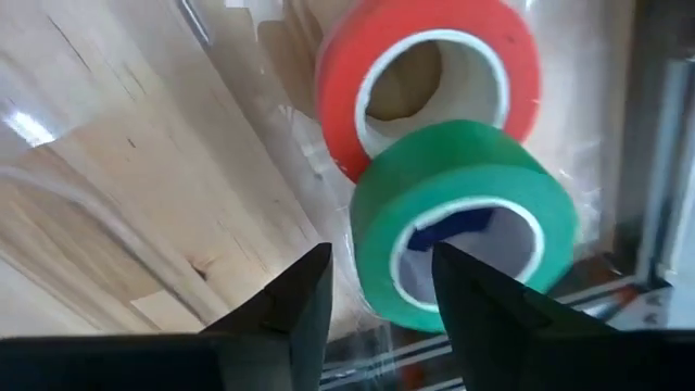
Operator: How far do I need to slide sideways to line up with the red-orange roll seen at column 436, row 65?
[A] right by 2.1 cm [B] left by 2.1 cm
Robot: [A]
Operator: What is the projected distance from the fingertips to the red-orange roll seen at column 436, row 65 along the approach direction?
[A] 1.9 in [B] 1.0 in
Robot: [A]
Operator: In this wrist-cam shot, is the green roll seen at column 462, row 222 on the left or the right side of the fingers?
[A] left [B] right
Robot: [B]
